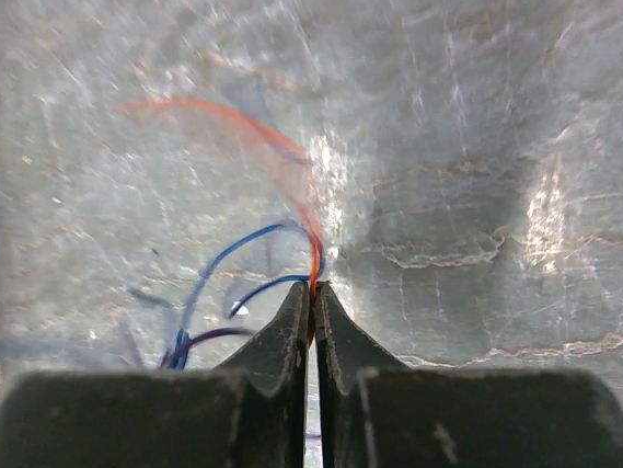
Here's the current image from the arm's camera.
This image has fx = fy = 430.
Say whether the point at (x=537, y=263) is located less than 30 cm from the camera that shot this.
Yes

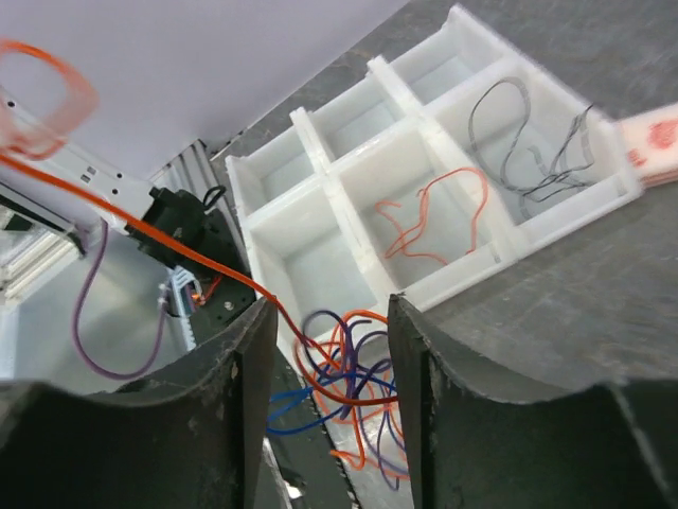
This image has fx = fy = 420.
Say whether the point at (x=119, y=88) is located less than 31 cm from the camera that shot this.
No

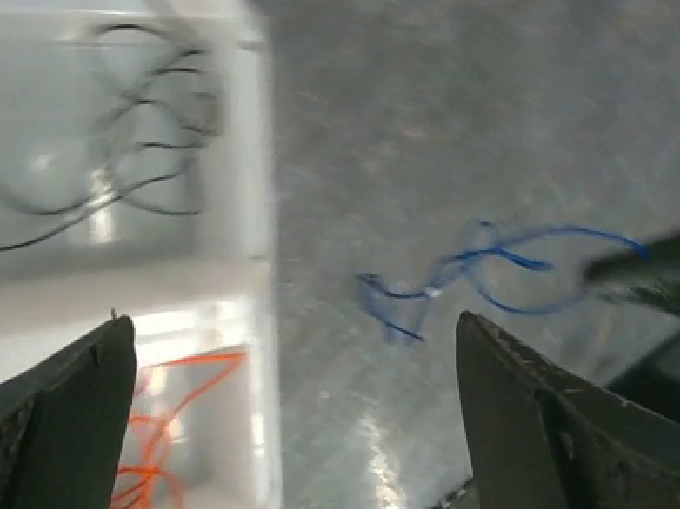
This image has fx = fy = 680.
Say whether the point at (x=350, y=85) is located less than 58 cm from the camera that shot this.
Yes

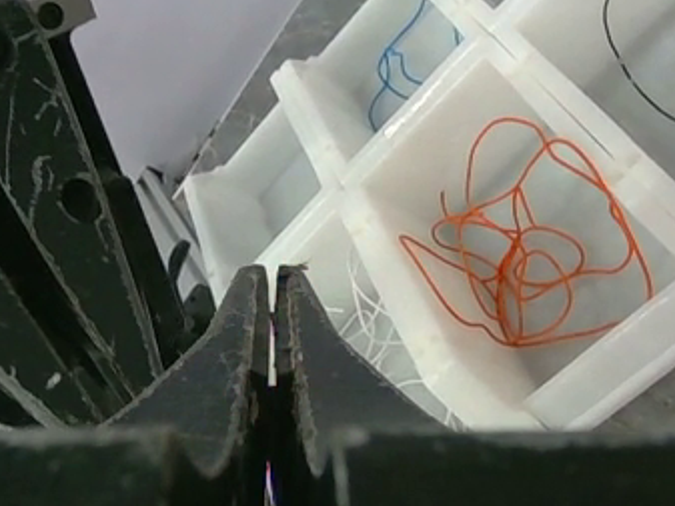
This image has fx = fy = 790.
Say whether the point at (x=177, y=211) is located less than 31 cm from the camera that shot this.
No

